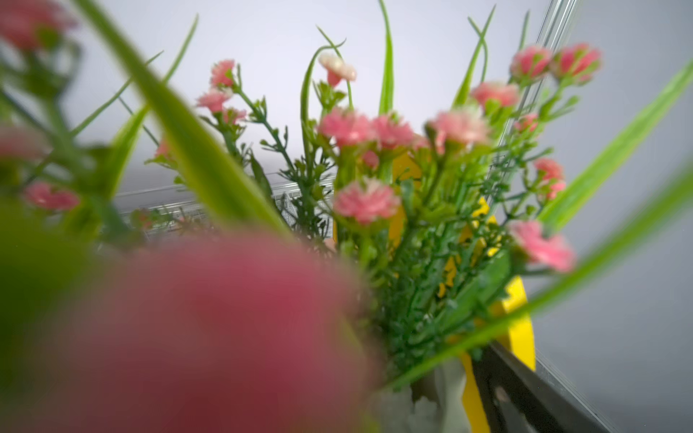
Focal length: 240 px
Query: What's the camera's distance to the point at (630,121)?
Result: ~39.0 centimeters
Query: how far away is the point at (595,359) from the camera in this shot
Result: ~50.1 centimeters
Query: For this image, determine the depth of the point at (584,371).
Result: ~52.0 centimeters
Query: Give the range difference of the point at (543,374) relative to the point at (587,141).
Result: ~7.9 centimeters
